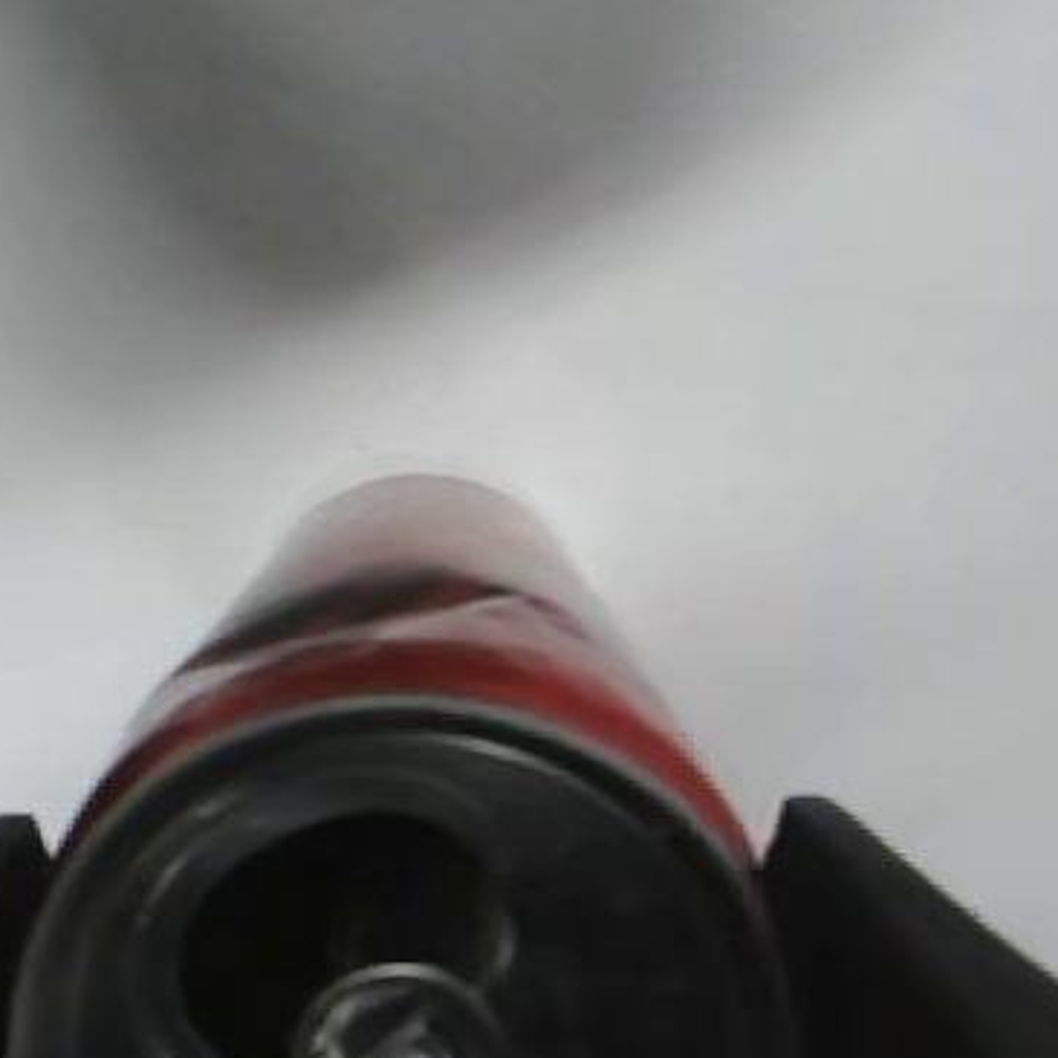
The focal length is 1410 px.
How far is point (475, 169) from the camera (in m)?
0.220
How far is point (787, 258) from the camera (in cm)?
22.2
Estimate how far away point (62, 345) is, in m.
0.226
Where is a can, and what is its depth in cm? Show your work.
Pixel: (403, 1039)
Edge pixels: (39, 926), (767, 926)
Span in the image = 767 - 39 = 728 px
Actual span ~ 4.9 cm
Depth = focal length * actual span / span in the image = 1410 * 4.9 / 728 = 9.5 cm
